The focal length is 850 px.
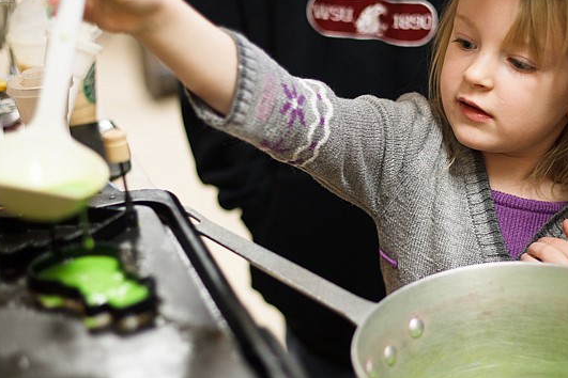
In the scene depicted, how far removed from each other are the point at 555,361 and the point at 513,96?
30 centimetres

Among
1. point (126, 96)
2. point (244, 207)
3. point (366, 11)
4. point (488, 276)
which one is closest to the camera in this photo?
point (488, 276)

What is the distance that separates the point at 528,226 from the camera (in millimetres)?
1010

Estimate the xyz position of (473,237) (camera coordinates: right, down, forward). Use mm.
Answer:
(221, 57, 993)

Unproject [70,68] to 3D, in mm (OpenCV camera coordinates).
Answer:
(-169, -95, 677)

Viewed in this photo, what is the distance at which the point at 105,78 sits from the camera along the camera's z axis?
353 cm

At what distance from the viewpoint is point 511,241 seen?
39.6 inches

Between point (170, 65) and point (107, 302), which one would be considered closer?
point (107, 302)

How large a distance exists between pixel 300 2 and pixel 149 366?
0.83 metres

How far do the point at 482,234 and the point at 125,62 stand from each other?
9.50ft

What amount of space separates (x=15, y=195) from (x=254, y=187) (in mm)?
880

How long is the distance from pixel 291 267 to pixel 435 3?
621mm

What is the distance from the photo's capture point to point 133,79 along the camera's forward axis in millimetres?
3524

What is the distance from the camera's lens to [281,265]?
2.48 feet

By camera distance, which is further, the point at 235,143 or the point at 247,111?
the point at 235,143

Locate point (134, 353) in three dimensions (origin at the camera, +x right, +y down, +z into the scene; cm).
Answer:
(-11, 12, 62)

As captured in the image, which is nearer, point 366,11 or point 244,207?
point 366,11

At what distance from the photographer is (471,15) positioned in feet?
3.15

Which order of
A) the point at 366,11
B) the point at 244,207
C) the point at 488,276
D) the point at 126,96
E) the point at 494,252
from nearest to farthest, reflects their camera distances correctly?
the point at 488,276, the point at 494,252, the point at 366,11, the point at 244,207, the point at 126,96

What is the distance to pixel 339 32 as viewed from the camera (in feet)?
4.35

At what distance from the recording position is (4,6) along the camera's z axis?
1249mm

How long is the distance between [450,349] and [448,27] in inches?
17.3

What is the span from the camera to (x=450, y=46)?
99 centimetres
